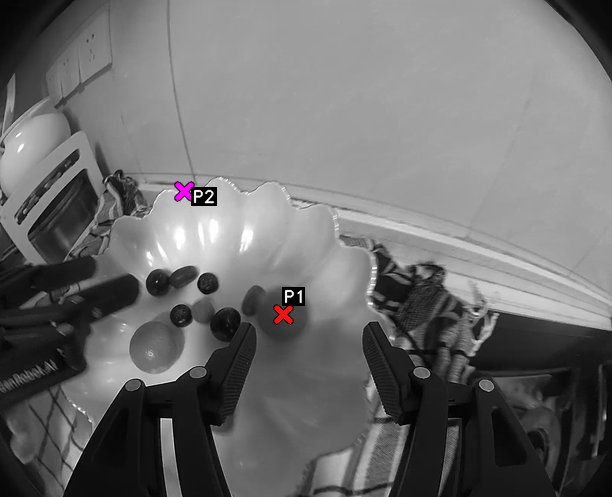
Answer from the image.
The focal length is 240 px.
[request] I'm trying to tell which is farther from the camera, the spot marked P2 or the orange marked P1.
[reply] The spot marked P2.
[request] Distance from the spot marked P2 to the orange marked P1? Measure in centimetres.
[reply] 21.3 cm.
